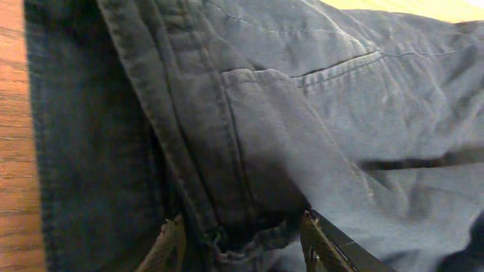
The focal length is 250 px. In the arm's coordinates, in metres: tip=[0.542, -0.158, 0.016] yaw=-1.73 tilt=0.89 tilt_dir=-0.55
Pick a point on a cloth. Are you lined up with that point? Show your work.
Cloth: pixel (232, 112)
Going straight down, the gripper lands at: (240, 223)
Offset right in the picture ≈ -0.011 m
Offset up in the picture ≈ 0.039 m
Picture right, in the arm's axes = (cos(yaw), sin(yaw)) = (cos(-1.73), sin(-1.73)) = (-0.159, -0.987)
Picture up, in the arm's axes = (-sin(yaw), cos(yaw)) = (0.987, -0.159)
Move = offset right · picture right + offset up · picture up = -0.011 · (-0.159, -0.987) + 0.039 · (0.987, -0.159) = (0.040, 0.005) m
Target = tip + move = (0.542, -0.158) + (0.040, 0.005) = (0.582, -0.153) m
Distance to move = √(0.040² + 0.005²) = 0.040 m
Lined up (within 0.02 m)? 0.040 ≥ 0.02, so no
